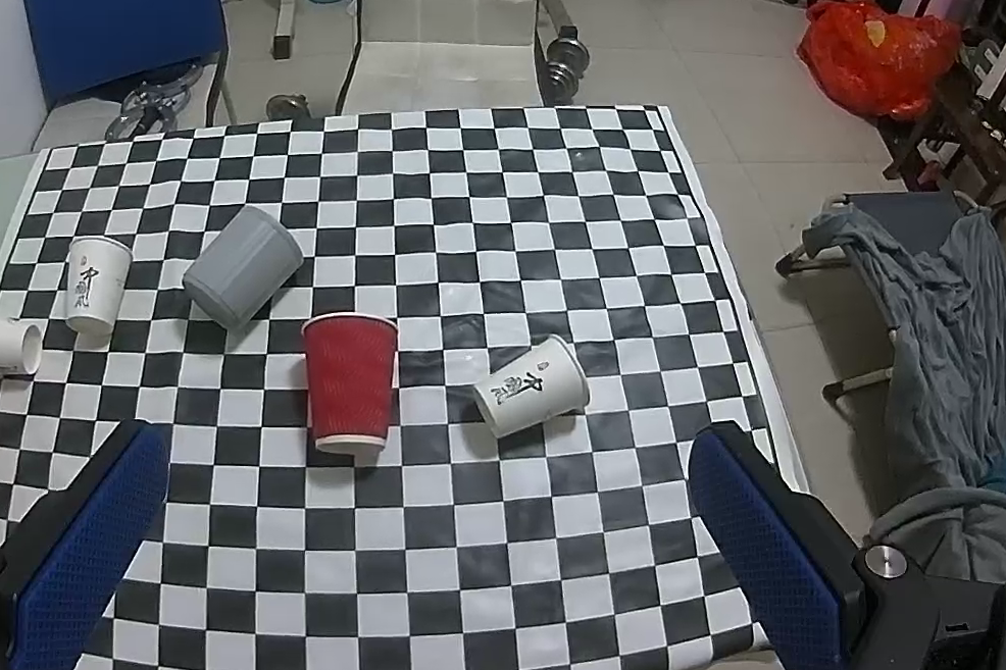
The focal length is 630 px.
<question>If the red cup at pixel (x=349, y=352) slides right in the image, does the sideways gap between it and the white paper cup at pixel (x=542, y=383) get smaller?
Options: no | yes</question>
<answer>yes</answer>
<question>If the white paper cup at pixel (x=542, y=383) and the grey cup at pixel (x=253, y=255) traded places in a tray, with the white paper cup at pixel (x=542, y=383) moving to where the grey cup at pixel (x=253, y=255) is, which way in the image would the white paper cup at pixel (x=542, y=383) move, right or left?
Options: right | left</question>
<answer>left</answer>
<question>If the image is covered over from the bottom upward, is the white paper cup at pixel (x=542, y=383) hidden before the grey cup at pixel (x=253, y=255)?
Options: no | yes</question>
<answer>yes</answer>
